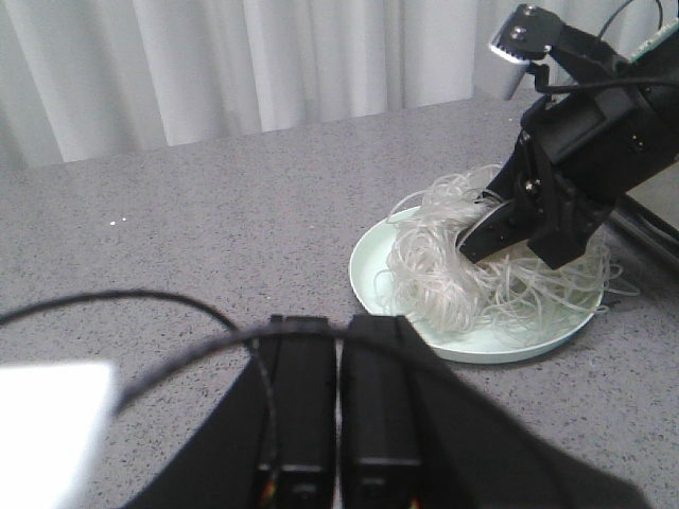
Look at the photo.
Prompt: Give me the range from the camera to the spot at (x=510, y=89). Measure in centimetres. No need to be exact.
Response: 29 cm.

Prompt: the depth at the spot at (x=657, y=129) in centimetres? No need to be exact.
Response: 26 cm.

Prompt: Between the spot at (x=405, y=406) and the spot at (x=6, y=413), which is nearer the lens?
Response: The spot at (x=405, y=406).

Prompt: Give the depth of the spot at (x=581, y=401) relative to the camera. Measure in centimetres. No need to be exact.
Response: 31 cm.

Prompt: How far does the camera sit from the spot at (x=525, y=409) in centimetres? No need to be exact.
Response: 31 cm.

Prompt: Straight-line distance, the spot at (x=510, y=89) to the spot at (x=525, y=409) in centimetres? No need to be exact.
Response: 19 cm.

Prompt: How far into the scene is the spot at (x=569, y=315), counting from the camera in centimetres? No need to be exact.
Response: 35 cm.

